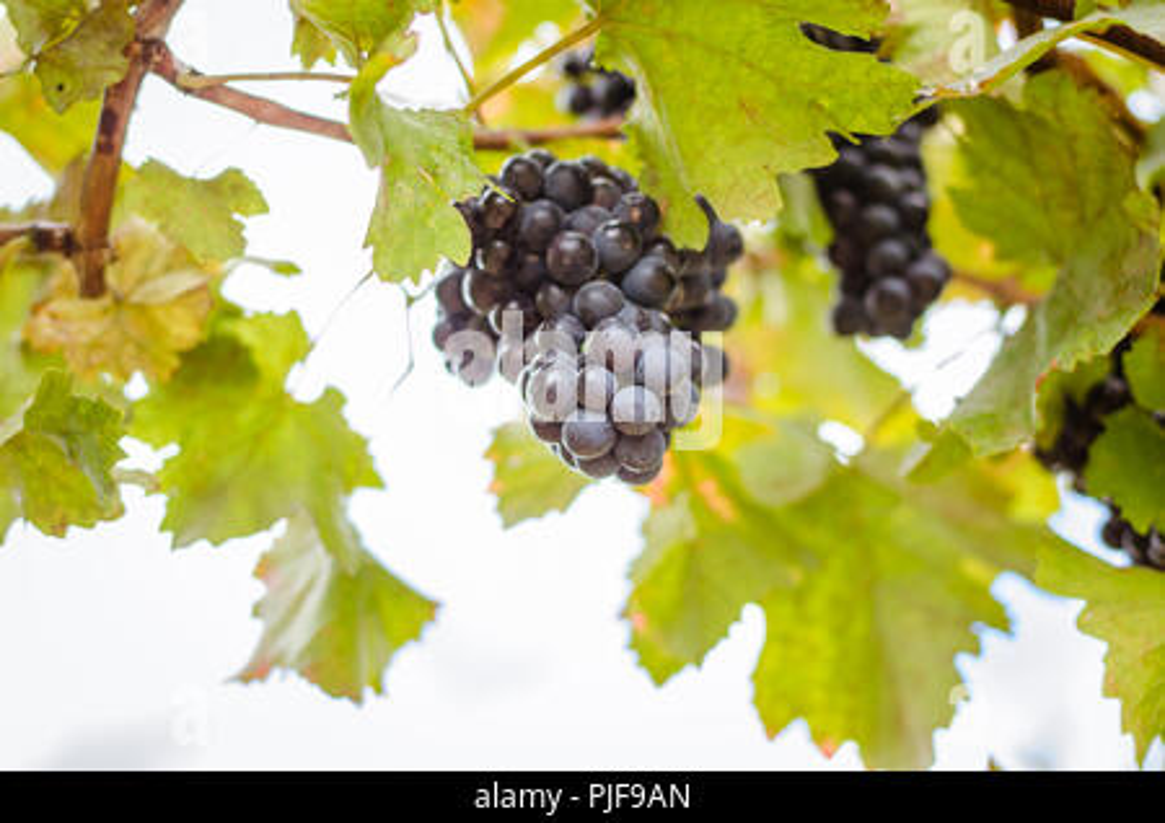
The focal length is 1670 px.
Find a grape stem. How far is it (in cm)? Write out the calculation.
Pixel: (340, 130)
Opposite edges: (148, 63), (620, 135)
Span in the image = sqrt((620 - 148)^2 + (135 - 63)^2) = 477 px
Actual span ≈ 15.5 cm
Depth = focal length * actual span / span in the image = 1670 * 15.5 / 477 = 54.3 cm
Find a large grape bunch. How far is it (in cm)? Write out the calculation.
Pixel: (586, 311)
Opposite edges: (503, 166), (669, 443)
Span in the image = sqrt((669 - 503)^2 + (443 - 166)^2) = 323 px
Actual span ≈ 10.1 cm
Depth = focal length * actual span / span in the image = 1670 * 10.1 / 323 = 52.2 cm
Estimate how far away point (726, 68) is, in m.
0.522
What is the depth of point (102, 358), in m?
0.608
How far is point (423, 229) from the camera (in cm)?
49.5
